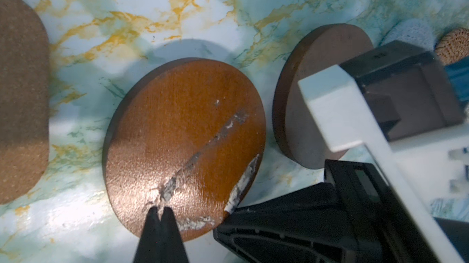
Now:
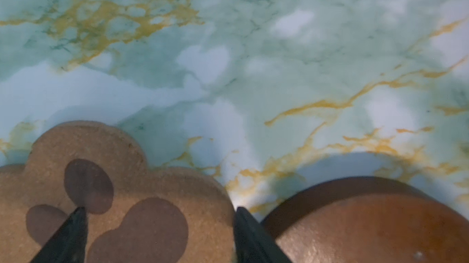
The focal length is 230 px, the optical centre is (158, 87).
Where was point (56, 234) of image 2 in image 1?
on the gripper
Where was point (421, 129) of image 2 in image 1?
out of view
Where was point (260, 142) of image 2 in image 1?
out of view
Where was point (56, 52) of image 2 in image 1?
out of view
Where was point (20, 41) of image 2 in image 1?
out of view
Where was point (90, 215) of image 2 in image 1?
out of view
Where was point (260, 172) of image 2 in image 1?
out of view
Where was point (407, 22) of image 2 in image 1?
out of view
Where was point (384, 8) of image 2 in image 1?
out of view
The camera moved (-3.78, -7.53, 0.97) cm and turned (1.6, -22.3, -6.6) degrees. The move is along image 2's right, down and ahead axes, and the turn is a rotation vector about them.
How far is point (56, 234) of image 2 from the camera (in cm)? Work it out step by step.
Same point in image 1: it moves with the camera, so can't triangulate
Depth by eye: about 7.5 cm
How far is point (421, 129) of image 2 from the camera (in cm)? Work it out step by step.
Same point in image 1: out of view, so can't triangulate
Depth by eye: about 9.7 cm
